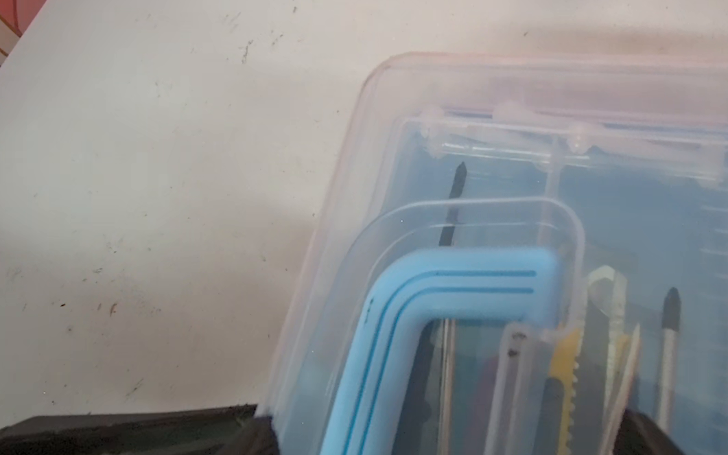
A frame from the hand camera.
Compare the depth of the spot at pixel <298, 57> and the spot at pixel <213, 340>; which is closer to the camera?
spot at pixel <213, 340>
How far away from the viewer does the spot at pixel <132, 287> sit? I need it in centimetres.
35.2
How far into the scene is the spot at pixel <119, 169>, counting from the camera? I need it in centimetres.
40.1
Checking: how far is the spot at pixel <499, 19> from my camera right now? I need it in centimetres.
29.4
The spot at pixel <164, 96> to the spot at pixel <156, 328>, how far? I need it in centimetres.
18.4
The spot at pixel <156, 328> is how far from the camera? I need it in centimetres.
33.2
